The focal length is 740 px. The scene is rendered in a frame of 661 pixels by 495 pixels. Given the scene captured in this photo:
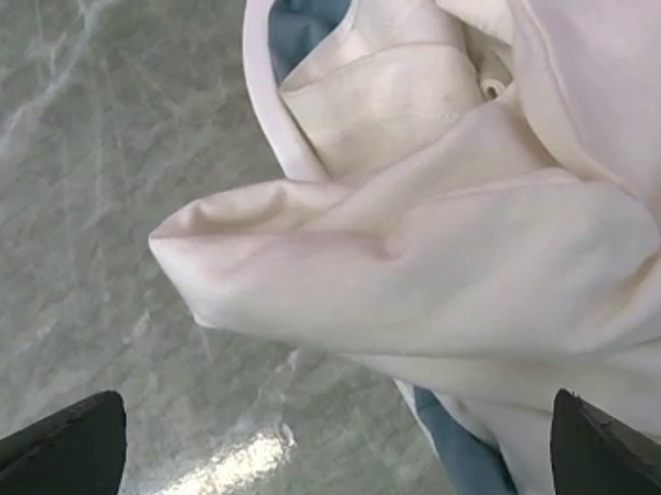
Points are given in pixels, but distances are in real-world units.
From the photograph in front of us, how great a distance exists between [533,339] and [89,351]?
0.227 m

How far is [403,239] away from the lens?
0.590ft

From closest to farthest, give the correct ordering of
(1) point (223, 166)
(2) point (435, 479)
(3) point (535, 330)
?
(3) point (535, 330) < (2) point (435, 479) < (1) point (223, 166)

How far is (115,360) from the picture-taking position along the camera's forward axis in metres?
0.333

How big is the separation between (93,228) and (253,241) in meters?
0.184

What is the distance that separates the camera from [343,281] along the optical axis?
0.179 meters

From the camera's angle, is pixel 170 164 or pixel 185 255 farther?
pixel 170 164

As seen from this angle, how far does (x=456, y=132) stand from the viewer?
196mm

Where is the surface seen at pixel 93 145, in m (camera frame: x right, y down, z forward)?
(-0.112, -0.047, 0.360)

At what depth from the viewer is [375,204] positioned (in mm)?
195

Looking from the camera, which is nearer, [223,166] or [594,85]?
[594,85]

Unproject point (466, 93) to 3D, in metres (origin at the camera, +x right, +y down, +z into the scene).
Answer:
(0.040, -0.045, 0.220)

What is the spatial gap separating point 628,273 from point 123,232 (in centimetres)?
23.9

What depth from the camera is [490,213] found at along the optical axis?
0.570 feet

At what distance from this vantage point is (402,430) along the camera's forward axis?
0.300m

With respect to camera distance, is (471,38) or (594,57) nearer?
(594,57)

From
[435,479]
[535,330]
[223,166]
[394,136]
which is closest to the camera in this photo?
[535,330]

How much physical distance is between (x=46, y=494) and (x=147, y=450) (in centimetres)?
21.8

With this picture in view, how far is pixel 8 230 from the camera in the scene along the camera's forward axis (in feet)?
1.181

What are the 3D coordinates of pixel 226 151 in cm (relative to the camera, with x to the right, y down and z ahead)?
(-4.7, -4.3, 34.5)

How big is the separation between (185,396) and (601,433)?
23.6 cm

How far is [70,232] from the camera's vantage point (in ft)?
1.157
